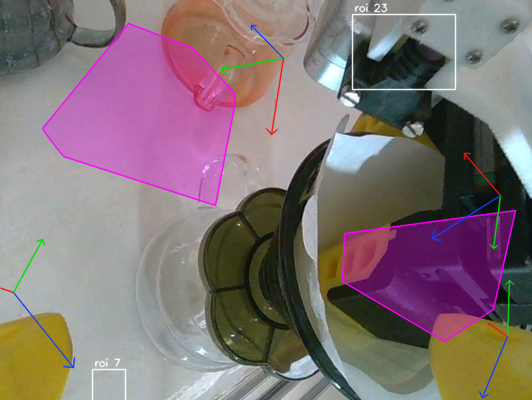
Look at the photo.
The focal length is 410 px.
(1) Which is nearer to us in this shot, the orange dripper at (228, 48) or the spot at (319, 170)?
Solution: Comparing the orange dripper at (228, 48) with the spot at (319, 170), the nearer to the camera is the spot at (319, 170).
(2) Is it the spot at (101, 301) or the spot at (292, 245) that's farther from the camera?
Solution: Given the spot at (101, 301) and the spot at (292, 245), the farther one from the lens is the spot at (101, 301).
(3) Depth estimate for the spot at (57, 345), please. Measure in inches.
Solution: The camera's distance to the spot at (57, 345) comes out to 3.5 inches.
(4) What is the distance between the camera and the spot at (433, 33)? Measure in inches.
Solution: From the lens, the spot at (433, 33) is about 3.8 inches away.
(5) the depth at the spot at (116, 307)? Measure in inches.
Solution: The depth at the spot at (116, 307) is 10.3 inches.
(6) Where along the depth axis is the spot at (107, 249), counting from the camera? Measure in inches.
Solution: The range from the camera to the spot at (107, 249) is 10.5 inches.
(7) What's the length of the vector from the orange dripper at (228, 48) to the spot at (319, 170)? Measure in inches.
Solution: A string stretched from the orange dripper at (228, 48) to the spot at (319, 170) would measure 6.8 inches.
